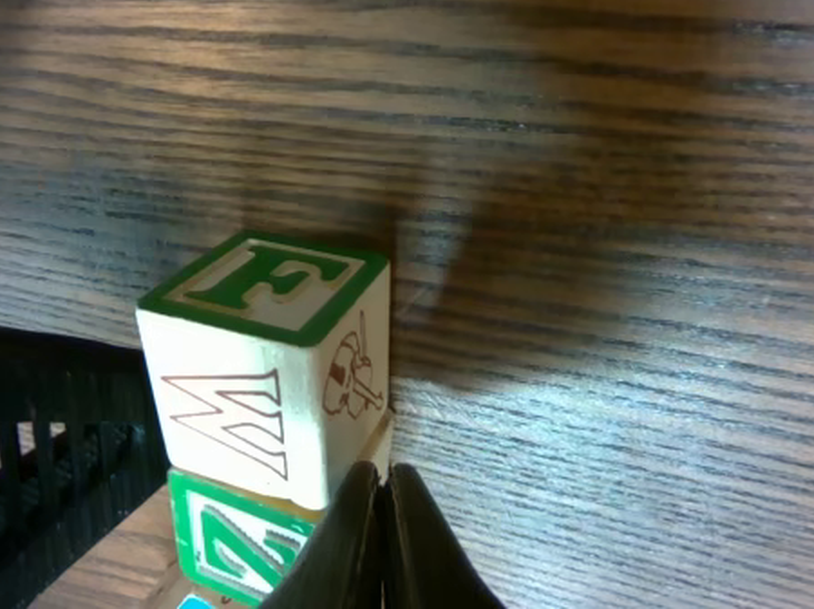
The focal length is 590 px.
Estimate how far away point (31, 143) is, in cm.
11.5
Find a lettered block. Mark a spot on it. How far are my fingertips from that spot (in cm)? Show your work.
Where the fingertips would meet: pixel (378, 496), depth ≈ 9.5 cm
Lettered block: pixel (263, 322), depth ≈ 8.0 cm
Forward = object depth - fingertip depth = 8.0 - 9.5 = -1.5 cm
Right of the fingertips ≈ -1.6 cm
Down from the fingertips ≈ -2.9 cm
Distance = sqrt(forward^2 + right^2 + down^2) = sqrt((-1.5)^2 + (-1.6)^2 + (-2.9)^2) = 3.6 cm
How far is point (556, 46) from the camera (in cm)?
7.5
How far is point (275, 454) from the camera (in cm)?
8.5
